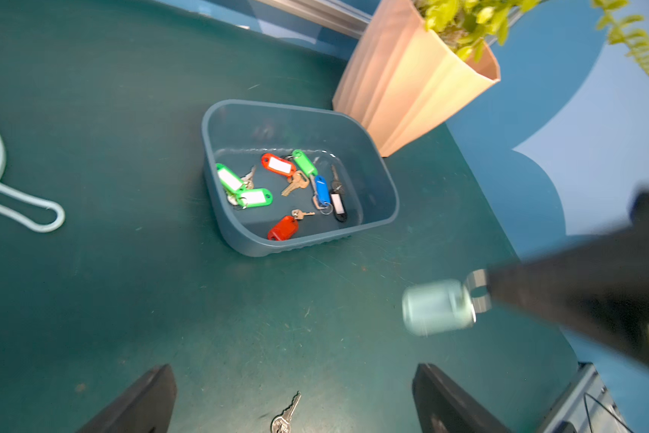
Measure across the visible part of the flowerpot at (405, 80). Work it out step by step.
Physical size ≈ 17.1 cm
Edge pixels: (356, 47), (453, 113)
Size in the image = sqrt((453 - 356)^2 + (113 - 47)^2) = 117 px
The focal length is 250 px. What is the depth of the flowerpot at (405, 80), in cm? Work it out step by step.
Distance = focal length * physical size / size in the image = 250 * 17.1 / 117 = 36.5 cm
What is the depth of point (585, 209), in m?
0.492
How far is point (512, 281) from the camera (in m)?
0.142
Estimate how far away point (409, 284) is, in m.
0.369
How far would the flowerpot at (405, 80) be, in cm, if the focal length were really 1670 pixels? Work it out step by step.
Distance = focal length * physical size / size in the image = 1670 * 17.1 / 117 = 244.1 cm
